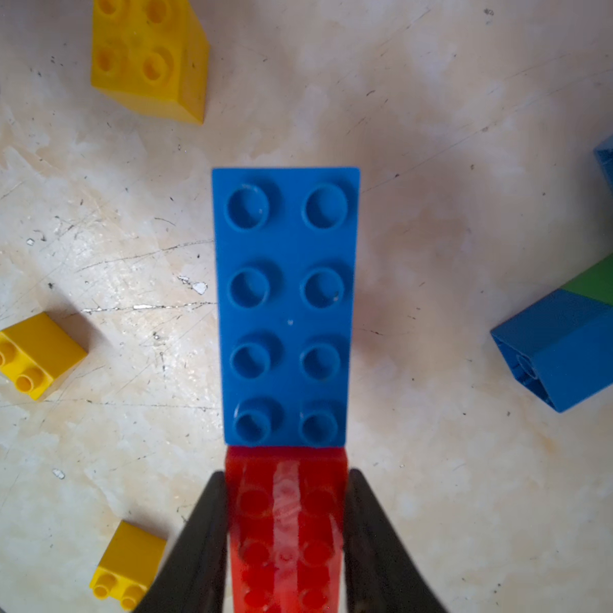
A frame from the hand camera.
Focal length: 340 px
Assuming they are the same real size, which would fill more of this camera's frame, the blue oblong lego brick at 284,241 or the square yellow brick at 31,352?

The blue oblong lego brick

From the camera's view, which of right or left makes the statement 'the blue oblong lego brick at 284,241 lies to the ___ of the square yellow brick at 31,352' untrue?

Left

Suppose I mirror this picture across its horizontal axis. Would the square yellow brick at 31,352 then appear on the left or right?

Left

